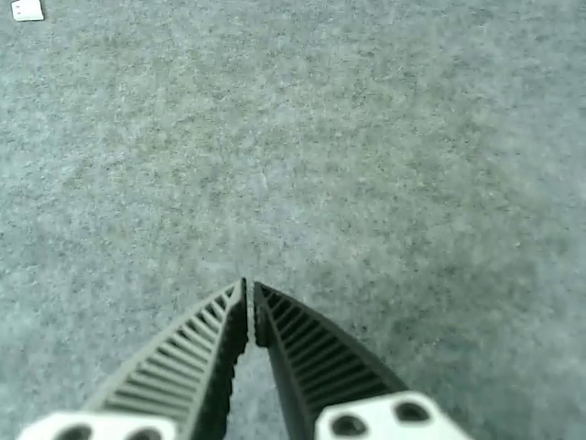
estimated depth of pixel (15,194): 20 centimetres
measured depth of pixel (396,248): 19 centimetres
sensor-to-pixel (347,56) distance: 22 centimetres
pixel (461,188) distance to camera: 20 centimetres
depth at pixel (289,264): 19 centimetres
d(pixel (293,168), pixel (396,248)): 6 centimetres
